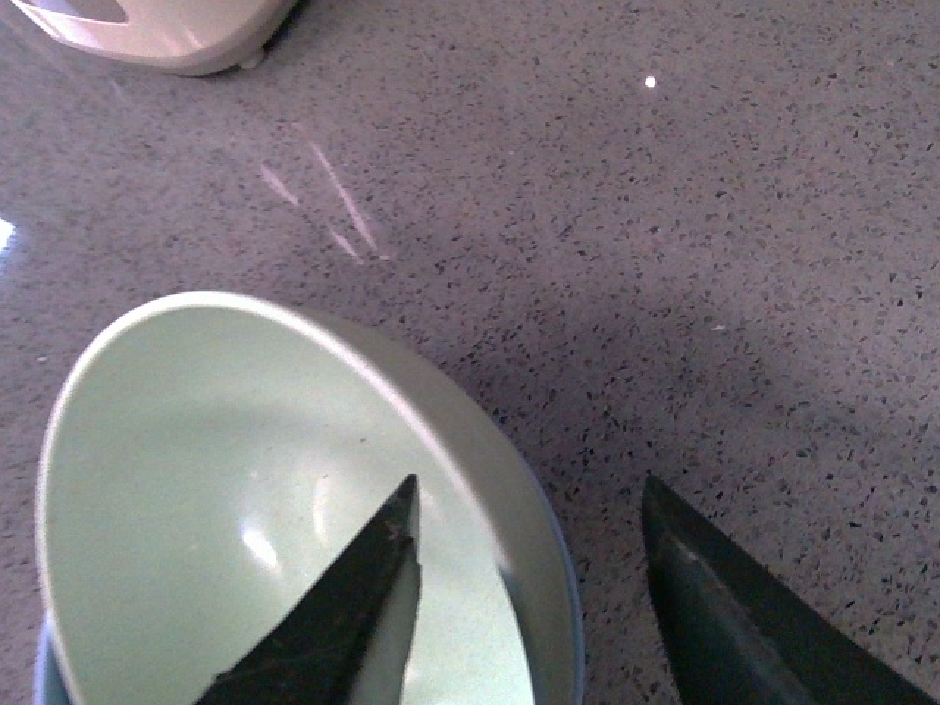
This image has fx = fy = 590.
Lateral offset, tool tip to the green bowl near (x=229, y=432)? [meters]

That's 0.076 meters left.

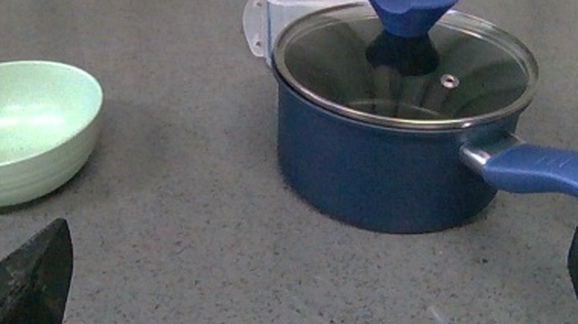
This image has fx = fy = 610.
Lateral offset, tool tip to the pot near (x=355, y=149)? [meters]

That's 0.047 meters right.

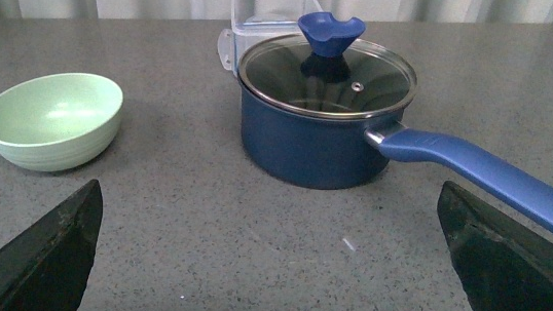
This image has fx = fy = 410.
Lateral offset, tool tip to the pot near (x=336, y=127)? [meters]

That's 0.081 meters right.

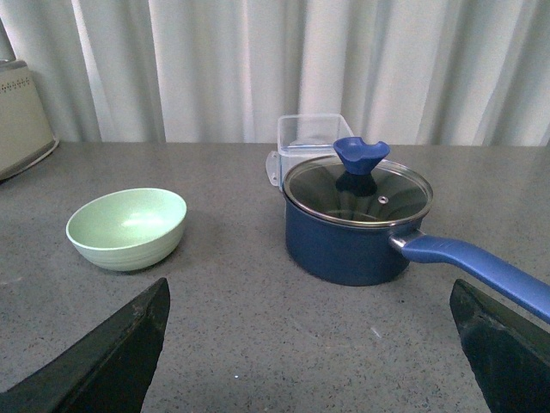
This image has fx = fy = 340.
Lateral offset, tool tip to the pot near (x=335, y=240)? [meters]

That's 0.053 meters right.

